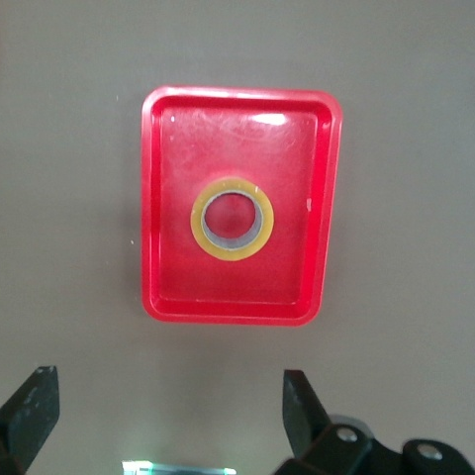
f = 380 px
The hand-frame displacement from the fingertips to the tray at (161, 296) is 43 millimeters to the left, 79 millimeters down and 425 millimeters forward.
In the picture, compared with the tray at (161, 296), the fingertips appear lower.
